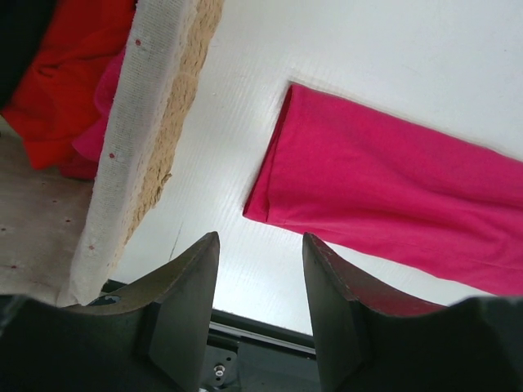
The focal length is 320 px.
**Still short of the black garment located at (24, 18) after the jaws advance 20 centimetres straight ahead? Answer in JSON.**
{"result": false}

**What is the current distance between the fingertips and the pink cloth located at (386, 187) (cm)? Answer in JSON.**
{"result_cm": 21.8}

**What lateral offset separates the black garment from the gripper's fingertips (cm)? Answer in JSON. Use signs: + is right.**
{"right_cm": -15.4}

